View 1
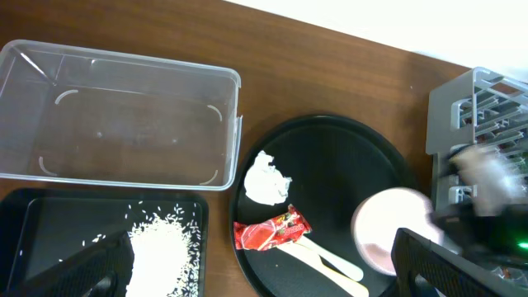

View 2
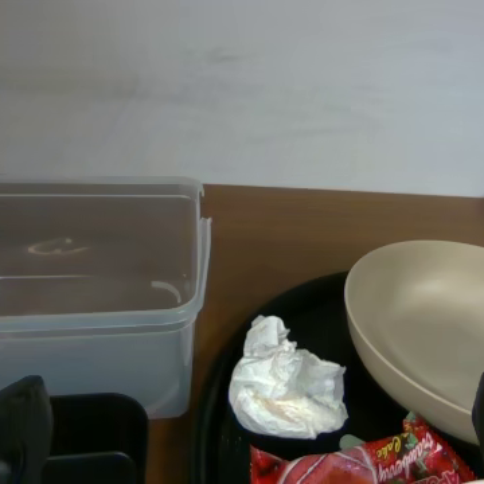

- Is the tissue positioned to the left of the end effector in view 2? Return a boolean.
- false
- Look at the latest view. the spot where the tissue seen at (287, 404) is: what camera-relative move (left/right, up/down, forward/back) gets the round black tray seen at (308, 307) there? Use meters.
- left: 0.023 meters, then down: 0.050 meters, then back: 0.099 meters
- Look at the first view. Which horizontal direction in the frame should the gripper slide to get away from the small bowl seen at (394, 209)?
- left
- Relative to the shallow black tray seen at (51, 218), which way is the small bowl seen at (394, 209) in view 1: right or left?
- right
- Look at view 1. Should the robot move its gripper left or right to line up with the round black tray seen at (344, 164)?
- right
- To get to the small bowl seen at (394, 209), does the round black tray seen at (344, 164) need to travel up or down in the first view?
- down
